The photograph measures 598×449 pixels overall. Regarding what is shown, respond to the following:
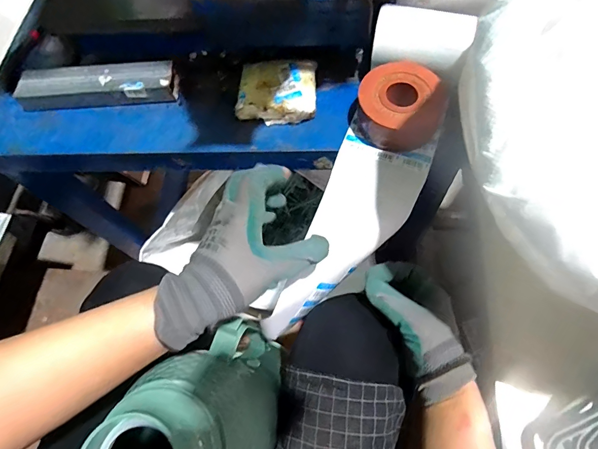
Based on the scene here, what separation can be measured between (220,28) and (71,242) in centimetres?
103.4

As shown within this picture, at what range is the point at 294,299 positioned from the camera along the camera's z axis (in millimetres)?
406

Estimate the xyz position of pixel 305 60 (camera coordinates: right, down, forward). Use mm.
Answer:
(10, -215, 486)

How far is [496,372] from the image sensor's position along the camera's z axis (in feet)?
1.657

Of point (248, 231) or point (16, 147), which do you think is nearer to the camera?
point (248, 231)

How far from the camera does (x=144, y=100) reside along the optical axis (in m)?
0.506

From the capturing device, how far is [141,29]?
48.0 cm

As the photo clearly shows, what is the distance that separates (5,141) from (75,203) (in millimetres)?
797

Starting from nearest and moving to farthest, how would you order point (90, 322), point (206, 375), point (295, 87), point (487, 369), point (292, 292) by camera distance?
1. point (90, 322)
2. point (206, 375)
3. point (292, 292)
4. point (295, 87)
5. point (487, 369)

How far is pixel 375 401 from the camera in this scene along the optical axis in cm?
36.8

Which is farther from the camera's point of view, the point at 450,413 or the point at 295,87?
the point at 295,87

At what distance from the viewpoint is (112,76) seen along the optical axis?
50.3 centimetres

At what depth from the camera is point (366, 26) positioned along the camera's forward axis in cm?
42.8

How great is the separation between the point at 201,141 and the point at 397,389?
374 millimetres

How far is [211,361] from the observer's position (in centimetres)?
34.5

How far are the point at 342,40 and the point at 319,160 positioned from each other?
0.476 feet

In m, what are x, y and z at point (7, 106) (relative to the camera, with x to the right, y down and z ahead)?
(-0.401, -0.164, 0.543)

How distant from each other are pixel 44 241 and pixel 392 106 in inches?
47.78

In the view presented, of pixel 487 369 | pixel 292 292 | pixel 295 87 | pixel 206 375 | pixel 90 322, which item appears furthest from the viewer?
pixel 487 369

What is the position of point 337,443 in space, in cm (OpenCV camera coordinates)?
(3.8, 20.9, 35.4)

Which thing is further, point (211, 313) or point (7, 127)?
point (7, 127)

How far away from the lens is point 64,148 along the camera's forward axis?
49.5 centimetres

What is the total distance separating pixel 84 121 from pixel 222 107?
178mm
